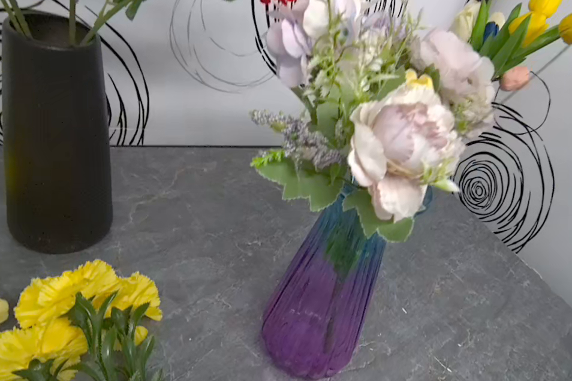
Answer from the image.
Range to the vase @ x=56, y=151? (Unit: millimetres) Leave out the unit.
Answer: 370
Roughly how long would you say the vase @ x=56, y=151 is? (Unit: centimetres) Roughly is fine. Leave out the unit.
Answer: 22
